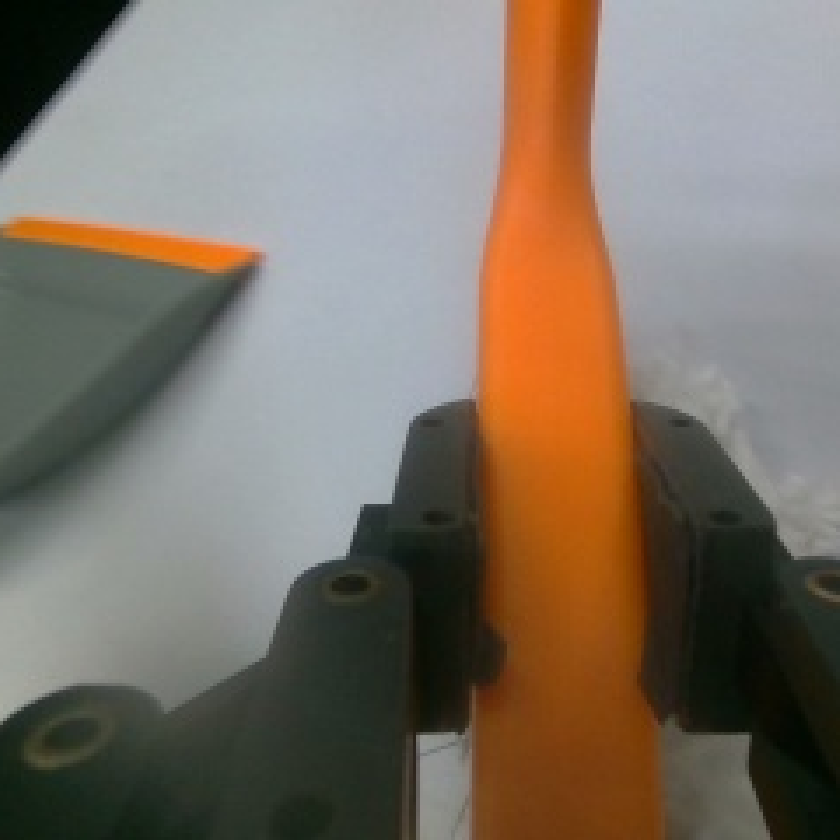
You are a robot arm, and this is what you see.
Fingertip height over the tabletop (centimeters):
7.0
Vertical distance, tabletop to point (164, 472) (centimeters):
0.0
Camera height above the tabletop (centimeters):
16.6
